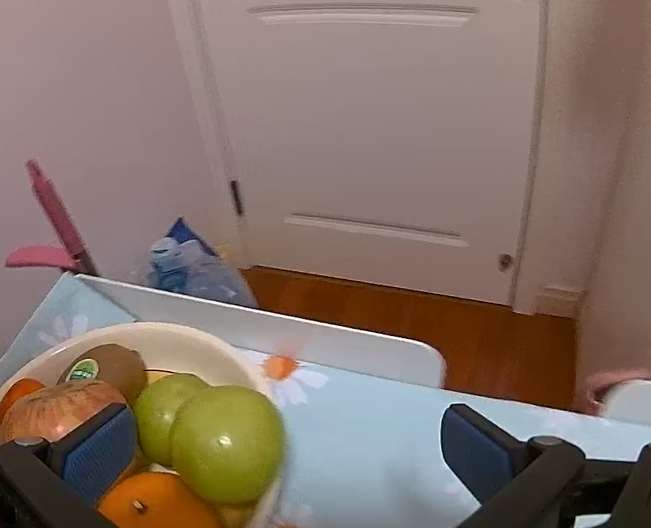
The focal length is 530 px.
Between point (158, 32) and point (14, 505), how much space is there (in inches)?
48.45

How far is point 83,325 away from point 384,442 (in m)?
0.22

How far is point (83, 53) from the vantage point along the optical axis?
90.8 cm

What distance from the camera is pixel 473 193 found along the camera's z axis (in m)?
1.22

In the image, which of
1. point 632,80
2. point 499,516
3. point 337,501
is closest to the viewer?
point 499,516

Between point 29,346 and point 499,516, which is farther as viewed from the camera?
point 29,346

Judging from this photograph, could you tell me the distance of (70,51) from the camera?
87.1 centimetres

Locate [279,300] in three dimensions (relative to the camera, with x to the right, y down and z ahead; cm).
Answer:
(-12.9, 10.4, 150.5)

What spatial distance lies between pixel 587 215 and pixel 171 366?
110.3 centimetres

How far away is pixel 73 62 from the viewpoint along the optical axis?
2.914ft

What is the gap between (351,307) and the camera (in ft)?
4.79

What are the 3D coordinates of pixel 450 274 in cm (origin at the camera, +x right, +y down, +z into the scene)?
(33.5, 2.6, 140.3)

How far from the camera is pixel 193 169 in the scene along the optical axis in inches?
53.32

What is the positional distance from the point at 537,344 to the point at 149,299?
1.18 metres

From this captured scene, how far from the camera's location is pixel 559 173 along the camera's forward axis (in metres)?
1.11

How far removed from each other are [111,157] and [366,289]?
0.79 meters

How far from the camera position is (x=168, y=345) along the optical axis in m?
0.33

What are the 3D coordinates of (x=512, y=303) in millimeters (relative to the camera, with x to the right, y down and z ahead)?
(509, 104, 1390)

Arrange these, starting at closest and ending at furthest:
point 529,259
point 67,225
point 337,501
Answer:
point 337,501 → point 67,225 → point 529,259

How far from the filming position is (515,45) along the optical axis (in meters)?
0.96

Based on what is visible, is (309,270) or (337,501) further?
(309,270)

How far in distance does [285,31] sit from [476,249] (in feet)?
2.30

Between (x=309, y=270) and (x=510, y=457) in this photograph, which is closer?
(x=510, y=457)
